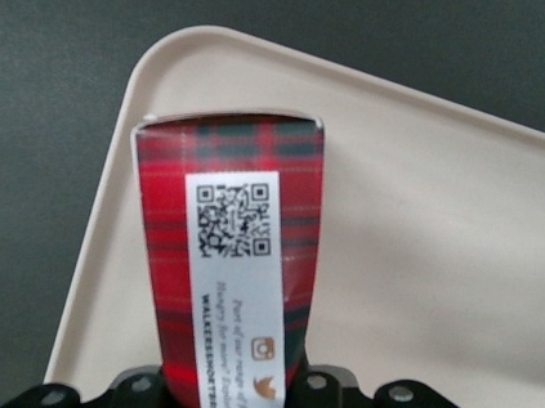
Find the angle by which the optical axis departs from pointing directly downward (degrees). 7°
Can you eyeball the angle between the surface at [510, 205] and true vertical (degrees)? 89°
